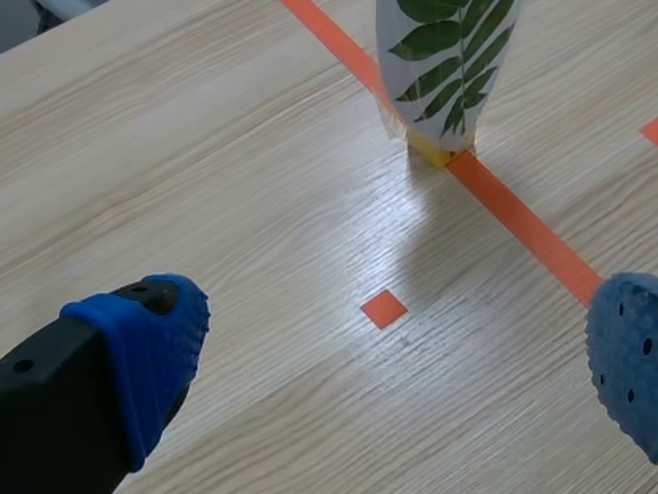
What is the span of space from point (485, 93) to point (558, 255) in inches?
4.17

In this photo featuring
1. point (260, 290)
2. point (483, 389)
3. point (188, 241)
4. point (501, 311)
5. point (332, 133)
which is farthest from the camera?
point (332, 133)

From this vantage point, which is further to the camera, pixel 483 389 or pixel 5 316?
pixel 5 316

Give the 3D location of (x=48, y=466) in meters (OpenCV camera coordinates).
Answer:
(-0.038, 0.030, 0.084)

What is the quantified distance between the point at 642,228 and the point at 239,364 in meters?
0.250

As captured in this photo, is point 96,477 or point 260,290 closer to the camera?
point 96,477

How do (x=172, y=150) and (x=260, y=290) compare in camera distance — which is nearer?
(x=260, y=290)

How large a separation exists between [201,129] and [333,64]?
0.111 metres

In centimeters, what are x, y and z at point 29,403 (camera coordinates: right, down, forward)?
(-3.8, 2.0, 8.0)

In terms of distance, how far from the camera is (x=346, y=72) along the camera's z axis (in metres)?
0.471

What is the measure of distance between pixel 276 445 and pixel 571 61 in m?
0.333

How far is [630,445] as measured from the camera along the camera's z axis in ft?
0.988

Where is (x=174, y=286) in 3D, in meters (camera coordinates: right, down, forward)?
(-0.028, 0.007, 0.114)

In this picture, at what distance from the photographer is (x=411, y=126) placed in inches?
14.24

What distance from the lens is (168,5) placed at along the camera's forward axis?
1.787 feet

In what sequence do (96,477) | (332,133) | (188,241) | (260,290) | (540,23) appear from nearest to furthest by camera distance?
(96,477) → (260,290) → (188,241) → (332,133) → (540,23)

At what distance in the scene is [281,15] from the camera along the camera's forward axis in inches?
20.35

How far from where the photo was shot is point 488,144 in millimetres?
416

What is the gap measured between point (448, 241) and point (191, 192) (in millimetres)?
176

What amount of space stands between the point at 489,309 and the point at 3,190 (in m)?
0.349

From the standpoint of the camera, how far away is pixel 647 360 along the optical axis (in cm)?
10.3

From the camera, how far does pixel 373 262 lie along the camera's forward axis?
38.0 cm

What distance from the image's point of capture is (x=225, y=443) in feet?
1.090
